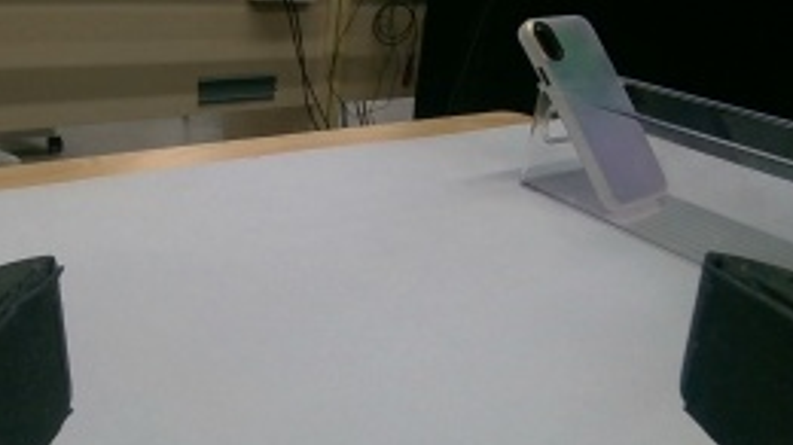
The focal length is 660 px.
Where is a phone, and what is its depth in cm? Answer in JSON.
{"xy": [584, 86], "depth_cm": 45.2}
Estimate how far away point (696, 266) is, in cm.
38.2
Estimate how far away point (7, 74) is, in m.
1.33
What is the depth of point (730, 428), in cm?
8.3
